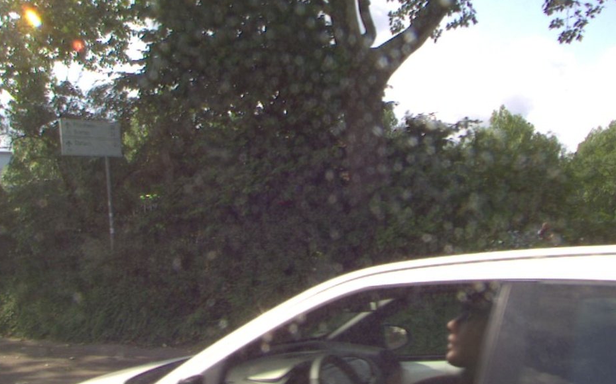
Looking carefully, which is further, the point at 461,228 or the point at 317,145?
the point at 317,145

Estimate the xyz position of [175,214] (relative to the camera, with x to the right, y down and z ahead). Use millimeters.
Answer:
(-1966, 323, 9551)

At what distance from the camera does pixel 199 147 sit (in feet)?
32.7

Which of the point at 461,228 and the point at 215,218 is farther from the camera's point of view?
the point at 215,218

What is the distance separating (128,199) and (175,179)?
3.11 metres

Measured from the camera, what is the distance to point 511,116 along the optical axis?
4545cm

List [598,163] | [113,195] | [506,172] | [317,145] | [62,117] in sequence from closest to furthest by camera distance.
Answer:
1. [506,172]
2. [317,145]
3. [62,117]
4. [113,195]
5. [598,163]

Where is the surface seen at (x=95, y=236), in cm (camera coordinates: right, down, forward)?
(-351, 71, 1057)

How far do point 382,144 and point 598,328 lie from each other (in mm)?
7335

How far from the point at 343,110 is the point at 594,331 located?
6799mm

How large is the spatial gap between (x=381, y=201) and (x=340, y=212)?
1.88 feet

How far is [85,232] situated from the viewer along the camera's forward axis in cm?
1147

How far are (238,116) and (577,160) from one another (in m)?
46.9

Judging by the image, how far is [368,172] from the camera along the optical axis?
334 inches

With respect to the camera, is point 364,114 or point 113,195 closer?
point 364,114

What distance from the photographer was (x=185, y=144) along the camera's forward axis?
414 inches

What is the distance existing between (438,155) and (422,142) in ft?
4.69

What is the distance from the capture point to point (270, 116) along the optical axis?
31.7 feet

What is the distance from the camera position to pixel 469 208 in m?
8.33

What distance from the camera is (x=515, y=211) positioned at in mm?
7367

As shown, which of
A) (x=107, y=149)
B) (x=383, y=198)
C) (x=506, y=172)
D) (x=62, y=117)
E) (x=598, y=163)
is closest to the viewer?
(x=506, y=172)

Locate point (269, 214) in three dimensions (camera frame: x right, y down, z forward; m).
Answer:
(-0.54, 0.30, 9.09)

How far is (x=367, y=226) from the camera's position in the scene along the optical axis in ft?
27.5
